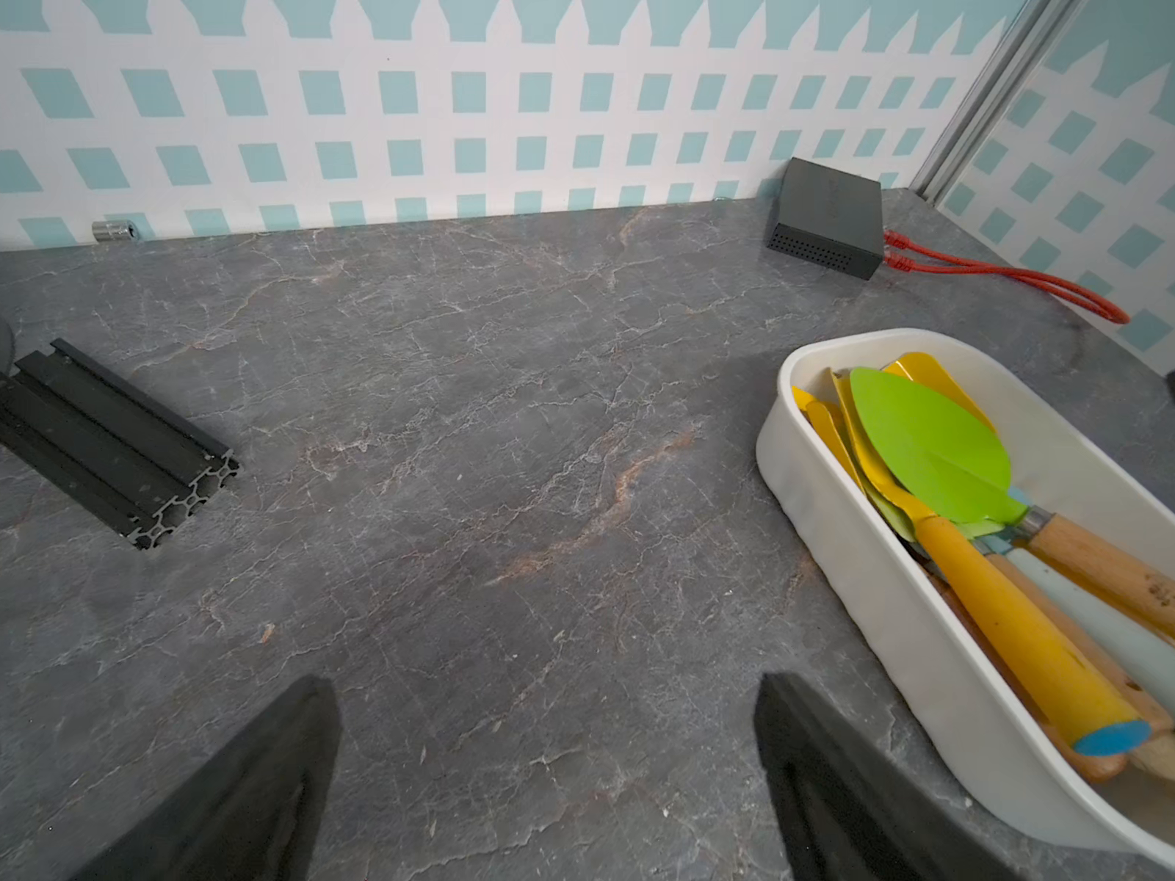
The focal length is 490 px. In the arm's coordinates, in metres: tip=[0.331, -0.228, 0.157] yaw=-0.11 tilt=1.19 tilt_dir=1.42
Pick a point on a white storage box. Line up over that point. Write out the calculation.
White storage box: pixel (1004, 763)
Spot straight below the gripper: (507, 801)
Error right in the picture ≈ 0.201 m
Error up in the picture ≈ 0.009 m
Picture right, in the arm's axes = (cos(yaw), sin(yaw)) = (cos(-0.11), sin(-0.11)) = (0.994, -0.110)
Picture up, in the arm's axes = (-sin(yaw), cos(yaw)) = (0.110, 0.994)
Move = error right · picture right + error up · picture up = 0.201 · (0.994, -0.110) + 0.009 · (0.110, 0.994) = (0.201, -0.013) m
Goal = tip + move = (0.331, -0.228) + (0.201, -0.013) = (0.532, -0.241) m
Length of the move = √(0.201² + (-0.013)²) = 0.201 m
Lined up before moving (within 0.02 m)? 0.201 ≥ 0.02, so no
